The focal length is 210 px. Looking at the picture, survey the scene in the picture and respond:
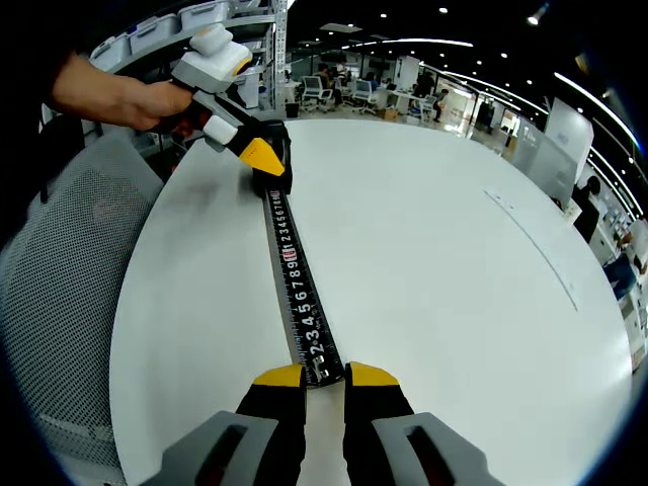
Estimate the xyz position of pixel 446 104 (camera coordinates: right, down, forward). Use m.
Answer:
(2.735, -3.512, 3.434)

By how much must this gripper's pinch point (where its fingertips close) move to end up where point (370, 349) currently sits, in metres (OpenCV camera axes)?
(0.026, 0.003, 0.014)

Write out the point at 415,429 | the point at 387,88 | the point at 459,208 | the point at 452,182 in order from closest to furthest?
1. the point at 415,429
2. the point at 459,208
3. the point at 452,182
4. the point at 387,88

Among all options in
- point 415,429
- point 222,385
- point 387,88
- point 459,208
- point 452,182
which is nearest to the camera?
point 415,429

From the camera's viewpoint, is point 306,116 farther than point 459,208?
Yes

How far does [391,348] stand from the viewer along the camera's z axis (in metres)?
0.14

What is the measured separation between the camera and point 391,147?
0.40 meters

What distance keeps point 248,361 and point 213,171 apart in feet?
0.98

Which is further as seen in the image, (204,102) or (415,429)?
(204,102)

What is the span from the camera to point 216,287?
16.2 centimetres

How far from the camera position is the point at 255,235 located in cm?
20.4

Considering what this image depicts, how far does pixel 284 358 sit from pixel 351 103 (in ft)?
16.14

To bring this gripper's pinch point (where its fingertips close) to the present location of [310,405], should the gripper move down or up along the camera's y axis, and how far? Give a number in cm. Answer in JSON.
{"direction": "down", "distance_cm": 3.1}

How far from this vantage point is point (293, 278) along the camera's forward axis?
15.5cm

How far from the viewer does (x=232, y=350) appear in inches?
5.12

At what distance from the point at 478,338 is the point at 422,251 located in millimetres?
105

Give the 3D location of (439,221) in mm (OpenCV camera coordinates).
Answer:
(144, -46, 244)

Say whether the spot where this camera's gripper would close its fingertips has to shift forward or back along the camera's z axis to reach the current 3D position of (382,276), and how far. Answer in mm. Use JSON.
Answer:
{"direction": "forward", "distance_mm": 57}

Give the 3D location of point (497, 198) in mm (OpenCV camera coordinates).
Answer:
(351, -120, 327)

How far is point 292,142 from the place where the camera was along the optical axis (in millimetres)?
375

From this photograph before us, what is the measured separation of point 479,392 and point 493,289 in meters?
0.12

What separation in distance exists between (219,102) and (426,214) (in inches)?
11.58

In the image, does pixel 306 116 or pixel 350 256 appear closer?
pixel 350 256

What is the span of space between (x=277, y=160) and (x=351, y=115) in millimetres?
4010

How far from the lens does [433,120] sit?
3.66 meters

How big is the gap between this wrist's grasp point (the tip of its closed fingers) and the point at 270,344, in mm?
44

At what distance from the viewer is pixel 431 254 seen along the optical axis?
205 mm
